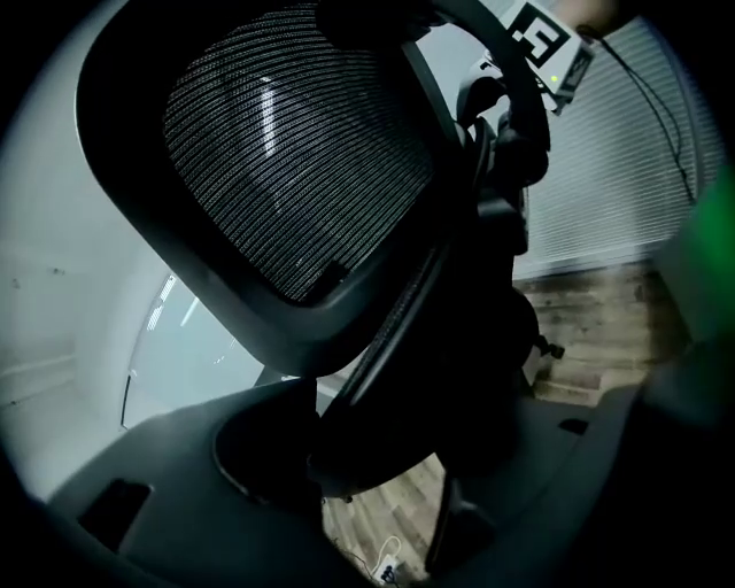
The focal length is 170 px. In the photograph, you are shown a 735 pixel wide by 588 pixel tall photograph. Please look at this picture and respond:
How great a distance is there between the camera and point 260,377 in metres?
1.47
